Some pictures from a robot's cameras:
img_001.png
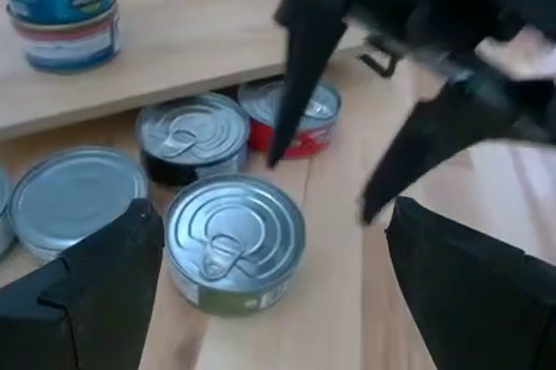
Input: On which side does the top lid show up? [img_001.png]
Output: left
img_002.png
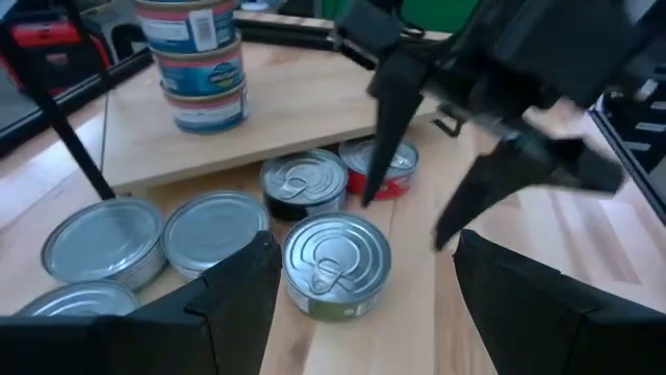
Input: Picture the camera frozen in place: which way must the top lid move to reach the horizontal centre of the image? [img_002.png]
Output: right
